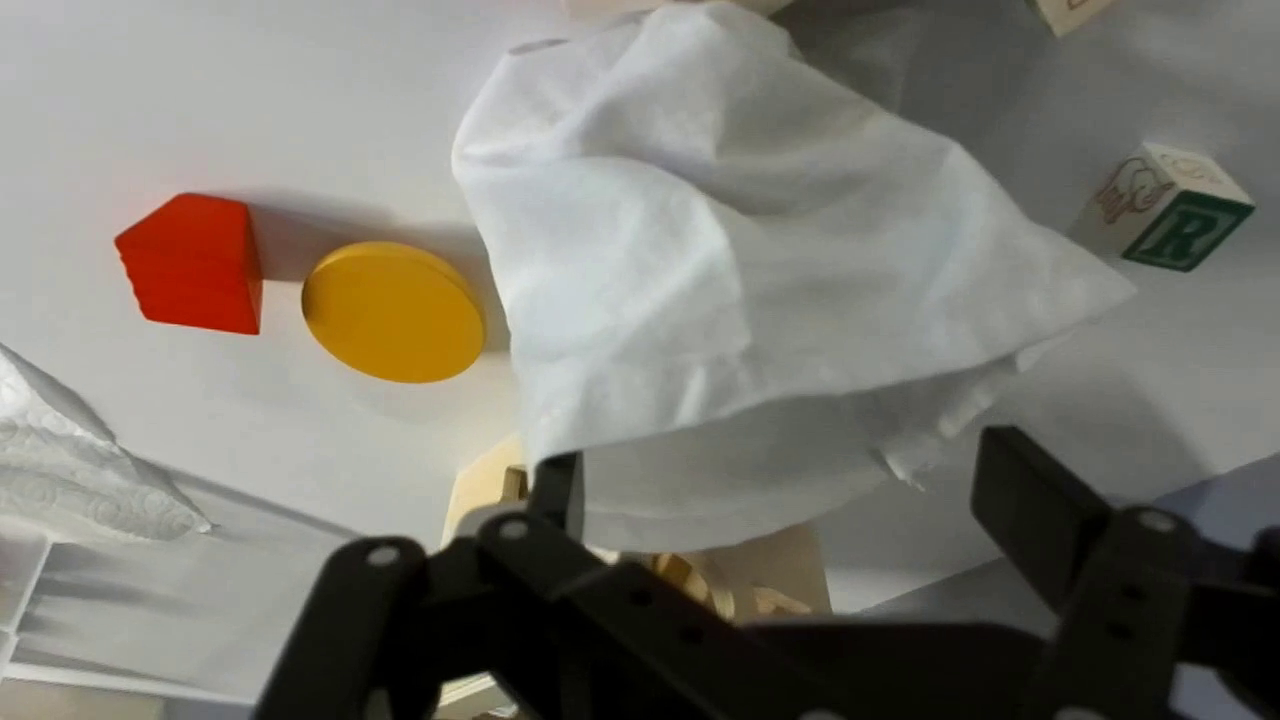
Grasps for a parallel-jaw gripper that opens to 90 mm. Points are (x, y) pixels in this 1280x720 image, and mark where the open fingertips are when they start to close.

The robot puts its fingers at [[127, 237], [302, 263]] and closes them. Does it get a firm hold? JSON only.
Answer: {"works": true}

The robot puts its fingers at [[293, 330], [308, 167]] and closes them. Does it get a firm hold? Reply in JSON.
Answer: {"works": false, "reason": "slips"}

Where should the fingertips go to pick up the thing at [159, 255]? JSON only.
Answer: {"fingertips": [[97, 212], [321, 290]]}

